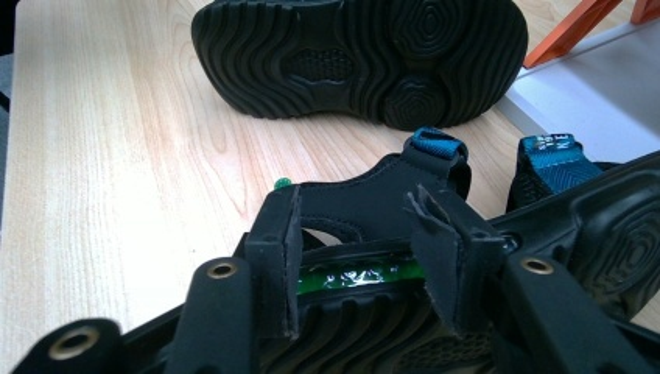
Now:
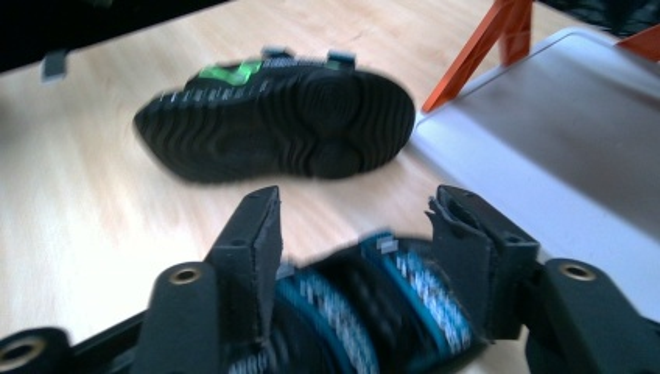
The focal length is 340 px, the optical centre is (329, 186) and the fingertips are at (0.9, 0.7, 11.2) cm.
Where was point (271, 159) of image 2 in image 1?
[342, 91]
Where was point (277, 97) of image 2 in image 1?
[367, 3]
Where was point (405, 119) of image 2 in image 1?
[513, 58]
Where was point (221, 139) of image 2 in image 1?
[289, 55]
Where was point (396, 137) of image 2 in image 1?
[495, 83]
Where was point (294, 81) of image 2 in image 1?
out of view
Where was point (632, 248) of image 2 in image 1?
out of view
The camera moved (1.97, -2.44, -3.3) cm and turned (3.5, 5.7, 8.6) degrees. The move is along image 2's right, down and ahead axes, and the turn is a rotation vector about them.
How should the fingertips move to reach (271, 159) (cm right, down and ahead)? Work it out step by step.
In image 1: (342, 91)
Lens distortion: small
With the camera's turn undone = (342, 91) rotated by (-3.5, -5.7, -8.6) degrees = (296, 114)
Disparity in y = 114 - 159 = -45 px
Pixels from centre = 114 - 186 = -72 px
Depth = (focal length * move down - pixels from centre * move ahead) / disparity = (340 * (-2.44) - (-72) * (-3.3)) / (-45) = (-829.6 - 237.6) / (-45) = -1067.2 / (-45) = 23.7 cm
Right of the camera = (x - centre x) * depth / focal length = (271 - 329) * 23.7 / 340 = -4.0 cm
Down from the camera = (y - centre y) * depth / focal length = (159 - 186) * 23.7 / 340 = -1.9 cm
Offset = (right, down, depth) - fingertips = (-4.0, -1.9, 23.7) - (0.9, 0.7, 11.2) = (-4.9, -2.6, 12.5) cm
Between the fingers? no
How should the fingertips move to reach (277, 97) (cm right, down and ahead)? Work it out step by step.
In image 1: (367, 3)
Lens distortion: small
With the camera's turn undone = (367, 3) rotated by (-3.5, -5.7, -8.6) degrees = (307, 28)
Disparity in y = 28 - 97 = -69 px
Pixels from centre = 28 - 186 = -158 px
Depth = (focal length * move down - pixels from centre * move ahead) / disparity = (340 * (-2.44) - (-158) * (-3.3)) / (-69) = (-829.6 - 521.4) / (-69) = -1351 / (-69) = 19.6 cm
Right of the camera = (x - centre x) * depth / focal length = (277 - 329) * 19.6 / 340 = -3.0 cm
Down from the camera = (y - centre y) * depth / focal length = (97 - 186) * 19.6 / 340 = -5.1 cm
Offset = (right, down, depth) - fingertips = (-3.0, -5.1, 19.6) - (0.9, 0.7, 11.2) = (-3.9, -5.8, 8.4) cm
Between the fingers? no
